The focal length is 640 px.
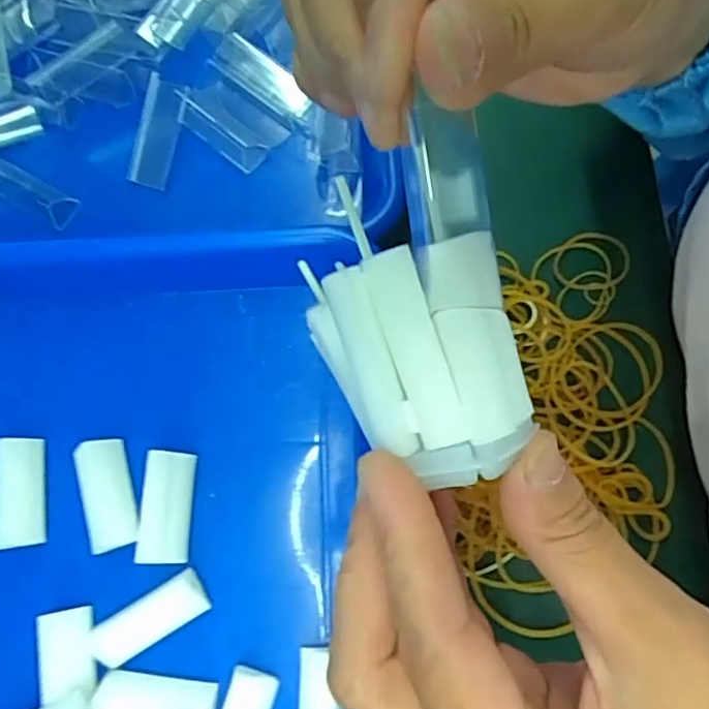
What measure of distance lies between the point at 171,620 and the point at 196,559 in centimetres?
2.5

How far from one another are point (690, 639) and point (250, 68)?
1.038 ft

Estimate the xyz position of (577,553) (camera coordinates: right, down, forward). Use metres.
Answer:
(0.050, 0.045, 0.143)

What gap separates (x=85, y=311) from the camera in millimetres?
292

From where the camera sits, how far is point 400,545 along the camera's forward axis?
13.4 centimetres

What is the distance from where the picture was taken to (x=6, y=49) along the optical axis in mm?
338

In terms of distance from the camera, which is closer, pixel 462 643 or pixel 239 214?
pixel 462 643

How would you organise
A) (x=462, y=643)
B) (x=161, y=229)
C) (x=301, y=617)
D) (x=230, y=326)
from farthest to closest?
(x=161, y=229), (x=230, y=326), (x=301, y=617), (x=462, y=643)

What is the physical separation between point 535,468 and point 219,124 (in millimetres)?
264

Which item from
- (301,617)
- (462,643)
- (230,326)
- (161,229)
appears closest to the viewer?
(462,643)

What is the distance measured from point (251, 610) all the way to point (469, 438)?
0.540 feet

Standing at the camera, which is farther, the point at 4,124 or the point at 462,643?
the point at 4,124

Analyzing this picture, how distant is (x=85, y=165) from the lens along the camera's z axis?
0.338 metres

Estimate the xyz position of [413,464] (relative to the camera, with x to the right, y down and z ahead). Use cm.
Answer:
(1.4, 2.5, 14.6)

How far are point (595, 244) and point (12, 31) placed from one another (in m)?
0.320

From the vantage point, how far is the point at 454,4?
0.127 m

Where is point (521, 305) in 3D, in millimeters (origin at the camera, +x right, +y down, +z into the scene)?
(78, -23, 298)

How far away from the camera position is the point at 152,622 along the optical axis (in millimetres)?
261

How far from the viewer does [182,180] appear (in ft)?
1.092

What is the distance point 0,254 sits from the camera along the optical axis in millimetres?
292

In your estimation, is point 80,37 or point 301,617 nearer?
point 301,617

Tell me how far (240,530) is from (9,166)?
226 millimetres

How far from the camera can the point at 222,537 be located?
0.894ft
